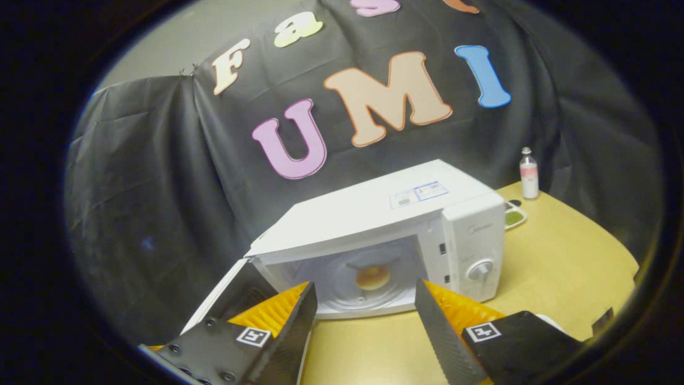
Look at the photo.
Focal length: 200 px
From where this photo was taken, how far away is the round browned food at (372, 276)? 0.453 meters
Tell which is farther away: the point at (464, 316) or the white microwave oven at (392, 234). the white microwave oven at (392, 234)
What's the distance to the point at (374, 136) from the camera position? 0.679 meters
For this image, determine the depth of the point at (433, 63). 0.532 meters
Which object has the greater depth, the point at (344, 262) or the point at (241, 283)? the point at (344, 262)
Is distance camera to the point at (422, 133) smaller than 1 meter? yes
